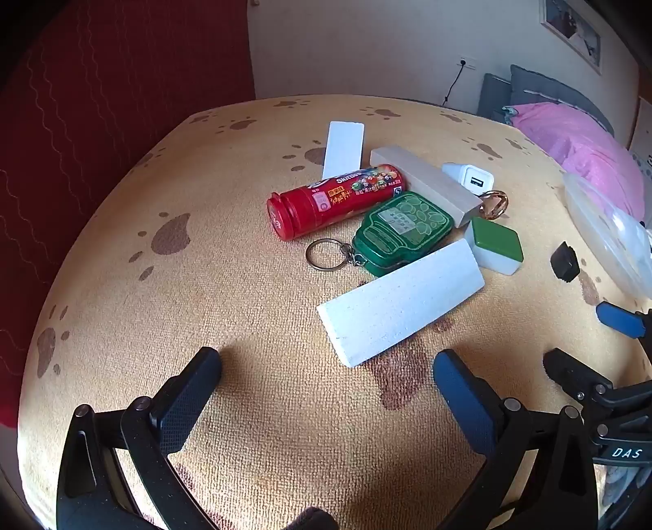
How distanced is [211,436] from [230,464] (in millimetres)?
15

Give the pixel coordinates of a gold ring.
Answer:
(495,204)

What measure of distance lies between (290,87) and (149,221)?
1525 mm

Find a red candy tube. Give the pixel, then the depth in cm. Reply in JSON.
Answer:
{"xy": [334, 199], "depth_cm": 14.1}

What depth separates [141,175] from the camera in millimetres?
232

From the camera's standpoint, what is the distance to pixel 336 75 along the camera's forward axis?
116.5cm

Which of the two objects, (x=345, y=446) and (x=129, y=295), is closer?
(x=345, y=446)

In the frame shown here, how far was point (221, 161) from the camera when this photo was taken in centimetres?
22.8

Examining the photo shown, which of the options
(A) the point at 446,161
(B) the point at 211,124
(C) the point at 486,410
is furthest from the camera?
(B) the point at 211,124

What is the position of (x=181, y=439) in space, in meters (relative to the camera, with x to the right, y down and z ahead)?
(-0.051, 0.057, 0.063)

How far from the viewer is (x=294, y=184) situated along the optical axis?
192mm

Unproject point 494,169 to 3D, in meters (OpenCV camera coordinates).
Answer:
(0.203, -0.130, 0.233)

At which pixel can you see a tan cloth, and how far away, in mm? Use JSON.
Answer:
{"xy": [252, 407], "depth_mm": 95}

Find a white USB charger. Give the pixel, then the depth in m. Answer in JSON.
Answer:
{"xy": [468, 177], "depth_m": 0.155}

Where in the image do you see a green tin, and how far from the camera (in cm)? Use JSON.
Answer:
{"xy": [401, 232], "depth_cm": 13.4}

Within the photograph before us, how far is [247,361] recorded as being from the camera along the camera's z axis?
108mm

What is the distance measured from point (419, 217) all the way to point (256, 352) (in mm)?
117

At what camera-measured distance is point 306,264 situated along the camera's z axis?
0.469ft

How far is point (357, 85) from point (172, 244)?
1603 mm

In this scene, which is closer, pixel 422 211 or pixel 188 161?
pixel 422 211

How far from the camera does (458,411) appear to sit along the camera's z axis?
3.05 inches

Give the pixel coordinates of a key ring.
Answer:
(324,254)

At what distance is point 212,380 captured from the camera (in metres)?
0.10
